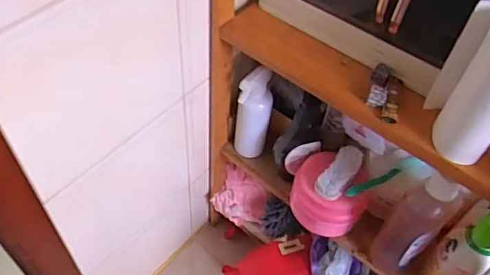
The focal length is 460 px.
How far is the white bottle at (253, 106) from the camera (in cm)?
86.8
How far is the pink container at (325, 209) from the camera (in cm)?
82.5
